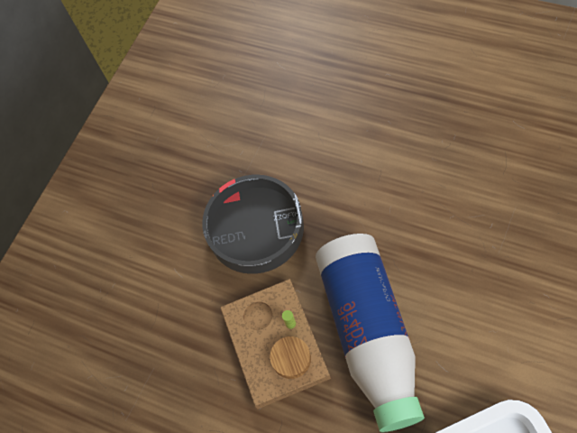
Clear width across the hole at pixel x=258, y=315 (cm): 2.1
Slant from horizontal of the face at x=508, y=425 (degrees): 0
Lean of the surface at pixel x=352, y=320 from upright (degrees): 58
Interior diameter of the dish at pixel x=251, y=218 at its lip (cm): 7.1
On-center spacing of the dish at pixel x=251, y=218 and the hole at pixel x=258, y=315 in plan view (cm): 7.6
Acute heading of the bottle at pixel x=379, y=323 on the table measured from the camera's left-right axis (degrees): 76
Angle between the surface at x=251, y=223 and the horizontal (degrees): 0
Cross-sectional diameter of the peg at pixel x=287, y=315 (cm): 0.8
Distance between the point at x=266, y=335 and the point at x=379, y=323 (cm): 8.7
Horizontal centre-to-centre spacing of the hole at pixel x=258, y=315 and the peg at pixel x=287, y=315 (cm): 2.5
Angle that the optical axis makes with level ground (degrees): 63
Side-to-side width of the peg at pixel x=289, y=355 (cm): 2.8
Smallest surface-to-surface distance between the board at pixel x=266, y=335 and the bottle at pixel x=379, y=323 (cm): 1.5
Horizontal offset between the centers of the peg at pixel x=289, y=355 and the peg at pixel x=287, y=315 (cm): 2.6
